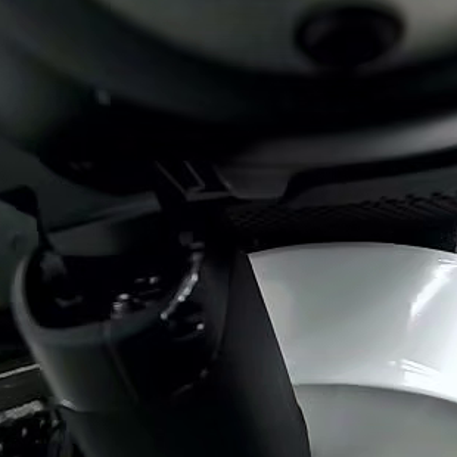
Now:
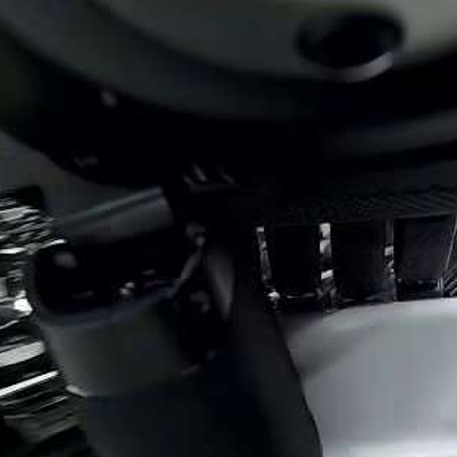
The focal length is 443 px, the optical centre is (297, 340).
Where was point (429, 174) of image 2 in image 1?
on the gripper
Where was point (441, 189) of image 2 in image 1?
on the gripper
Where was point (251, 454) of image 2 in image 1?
on the gripper
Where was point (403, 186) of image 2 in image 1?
on the gripper
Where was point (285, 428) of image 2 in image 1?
on the gripper
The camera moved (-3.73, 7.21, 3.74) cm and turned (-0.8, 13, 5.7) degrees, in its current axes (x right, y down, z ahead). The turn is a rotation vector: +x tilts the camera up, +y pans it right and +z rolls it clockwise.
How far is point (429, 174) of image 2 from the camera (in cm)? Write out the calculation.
Match in image 1: it moves with the camera, so can't triangulate
Estimated depth ≈ 6.0 cm
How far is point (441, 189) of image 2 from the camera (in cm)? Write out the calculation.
Match in image 1: it moves with the camera, so can't triangulate
Estimated depth ≈ 6.5 cm
